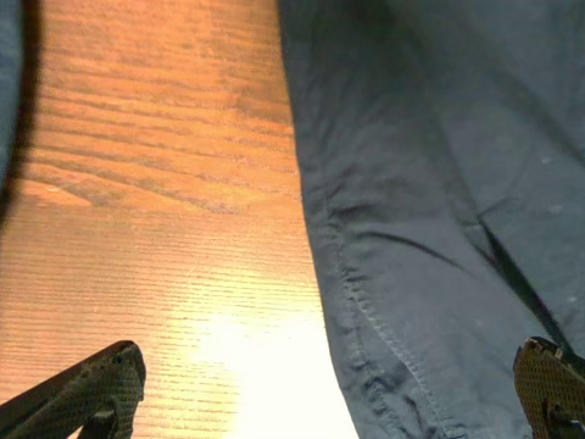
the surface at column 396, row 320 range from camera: 28.4 centimeters
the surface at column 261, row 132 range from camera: 27.2 centimeters
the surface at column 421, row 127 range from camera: 27.2 centimeters
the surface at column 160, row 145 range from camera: 27.3 centimeters
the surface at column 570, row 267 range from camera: 28.1 centimeters
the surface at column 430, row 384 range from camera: 28.9 centimeters
